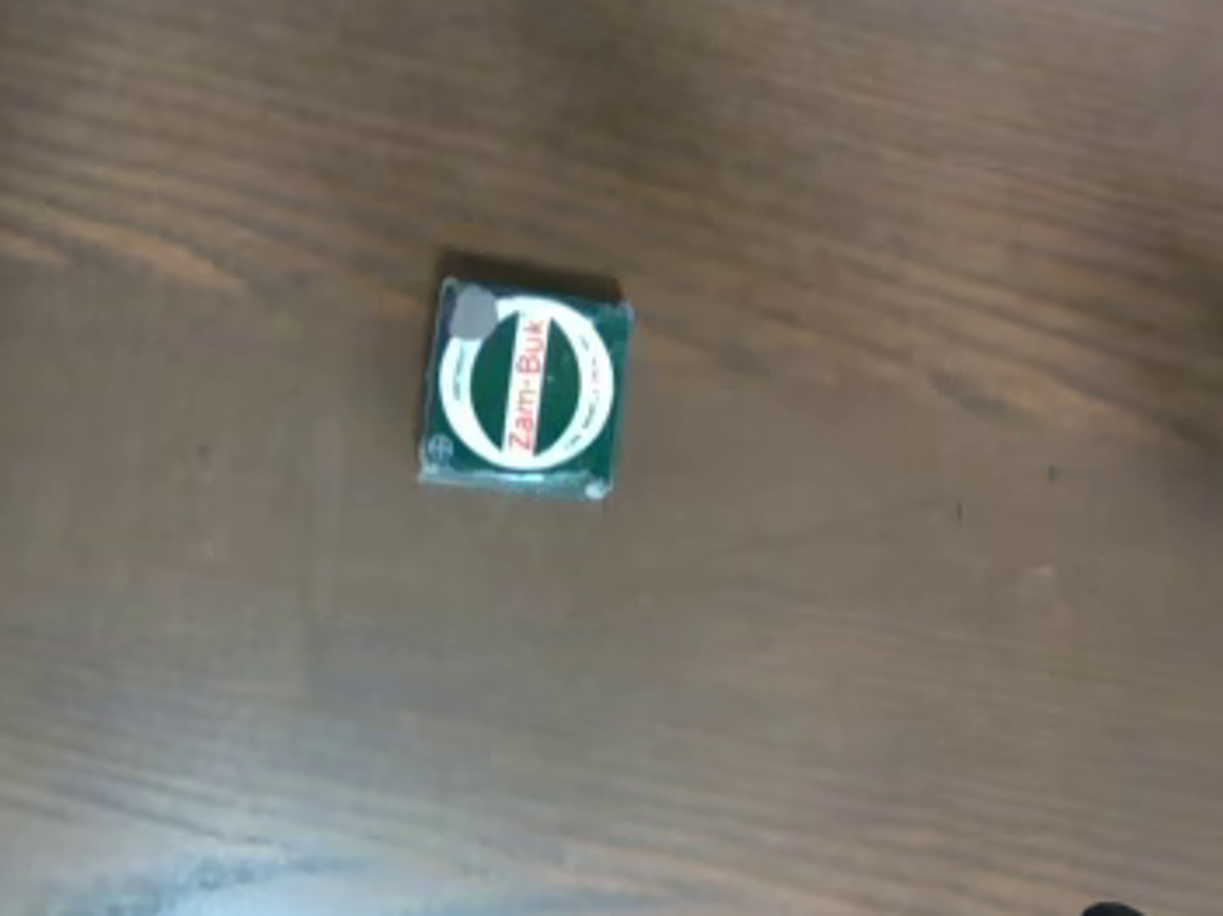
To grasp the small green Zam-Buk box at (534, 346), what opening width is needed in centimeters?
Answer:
About 6.1 centimeters.
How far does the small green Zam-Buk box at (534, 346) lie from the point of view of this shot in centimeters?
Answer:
About 36.3 centimeters.
